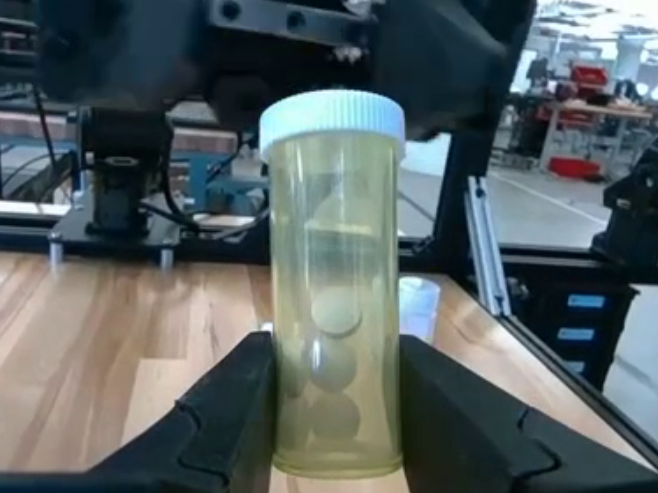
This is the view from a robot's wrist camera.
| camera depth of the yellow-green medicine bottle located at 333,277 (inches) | 3.7 |
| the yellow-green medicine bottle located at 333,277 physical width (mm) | 21 |
